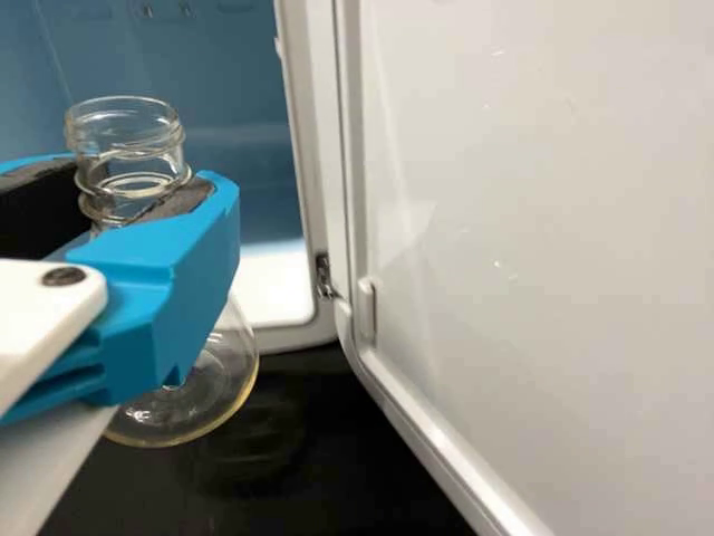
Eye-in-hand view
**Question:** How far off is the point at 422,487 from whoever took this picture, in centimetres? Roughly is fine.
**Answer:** 28 cm.

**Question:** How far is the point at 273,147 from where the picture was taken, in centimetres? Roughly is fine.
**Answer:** Its depth is about 45 cm.

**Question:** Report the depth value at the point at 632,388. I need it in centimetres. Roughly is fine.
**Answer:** 14 cm from the camera.

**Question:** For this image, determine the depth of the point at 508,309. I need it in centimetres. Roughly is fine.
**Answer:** The depth is 17 cm.

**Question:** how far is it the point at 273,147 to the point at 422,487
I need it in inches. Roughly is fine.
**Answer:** Just about 12 in.

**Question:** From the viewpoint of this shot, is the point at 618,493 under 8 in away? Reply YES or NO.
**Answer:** YES

